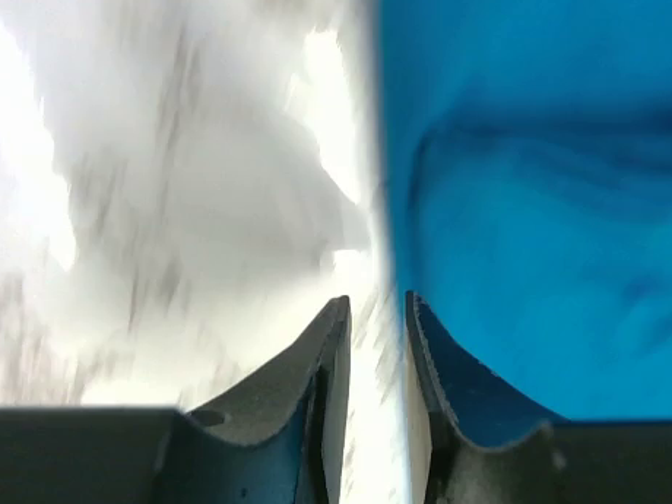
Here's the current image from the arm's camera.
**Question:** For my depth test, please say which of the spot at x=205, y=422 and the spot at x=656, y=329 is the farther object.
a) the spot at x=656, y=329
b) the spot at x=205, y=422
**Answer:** a

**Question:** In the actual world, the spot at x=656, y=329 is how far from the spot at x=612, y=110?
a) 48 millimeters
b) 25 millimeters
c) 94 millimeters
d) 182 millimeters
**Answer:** c

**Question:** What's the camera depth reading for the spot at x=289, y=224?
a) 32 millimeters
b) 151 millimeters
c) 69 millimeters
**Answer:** b

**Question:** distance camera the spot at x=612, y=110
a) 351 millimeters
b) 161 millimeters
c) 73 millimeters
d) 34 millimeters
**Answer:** b

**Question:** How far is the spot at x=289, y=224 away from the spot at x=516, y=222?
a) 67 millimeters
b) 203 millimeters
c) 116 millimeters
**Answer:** a

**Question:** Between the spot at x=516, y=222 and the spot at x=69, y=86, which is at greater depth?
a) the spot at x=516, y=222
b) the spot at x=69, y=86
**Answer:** a

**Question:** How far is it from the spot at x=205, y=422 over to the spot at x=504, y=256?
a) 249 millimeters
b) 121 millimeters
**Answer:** b

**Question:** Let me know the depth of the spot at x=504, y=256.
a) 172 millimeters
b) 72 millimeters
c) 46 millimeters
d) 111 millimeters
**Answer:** a

